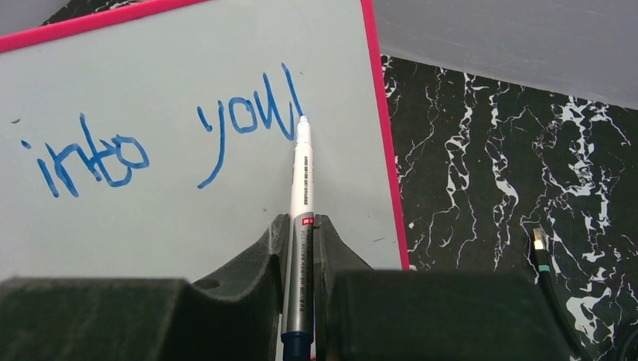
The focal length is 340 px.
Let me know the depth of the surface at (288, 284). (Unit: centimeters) 11.2 cm.
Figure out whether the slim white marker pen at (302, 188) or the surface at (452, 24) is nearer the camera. The slim white marker pen at (302, 188).
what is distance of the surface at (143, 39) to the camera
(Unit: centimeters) 15.6 cm.
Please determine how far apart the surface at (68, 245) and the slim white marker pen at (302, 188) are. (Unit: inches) 5.6 in.
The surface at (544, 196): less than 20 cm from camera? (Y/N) N.
